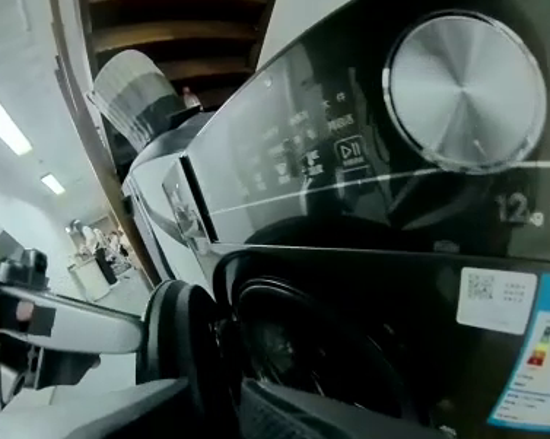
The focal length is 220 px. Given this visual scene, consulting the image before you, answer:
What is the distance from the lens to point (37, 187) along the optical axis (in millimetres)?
2694

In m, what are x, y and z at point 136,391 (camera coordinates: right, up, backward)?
(-0.052, -0.066, -0.057)

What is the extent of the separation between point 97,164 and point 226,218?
69.94 inches

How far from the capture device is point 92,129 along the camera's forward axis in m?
1.362

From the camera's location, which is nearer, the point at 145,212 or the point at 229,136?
the point at 229,136

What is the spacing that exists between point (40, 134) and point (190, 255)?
3221 millimetres

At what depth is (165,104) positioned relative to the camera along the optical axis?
88.6cm

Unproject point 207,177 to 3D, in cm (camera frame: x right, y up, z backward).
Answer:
(-7.5, 5.1, -24.9)

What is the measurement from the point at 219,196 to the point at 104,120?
1492 millimetres

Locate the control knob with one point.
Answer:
[469,72]

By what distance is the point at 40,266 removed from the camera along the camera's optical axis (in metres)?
0.126

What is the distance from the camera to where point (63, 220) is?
3471mm

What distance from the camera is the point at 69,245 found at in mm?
3376

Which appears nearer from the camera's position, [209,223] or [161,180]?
[209,223]

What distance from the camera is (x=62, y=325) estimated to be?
86 millimetres

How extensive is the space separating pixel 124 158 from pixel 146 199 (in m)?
1.004

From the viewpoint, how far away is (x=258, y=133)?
0.170m

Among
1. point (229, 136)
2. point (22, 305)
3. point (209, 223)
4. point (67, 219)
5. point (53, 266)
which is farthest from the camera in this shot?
point (67, 219)
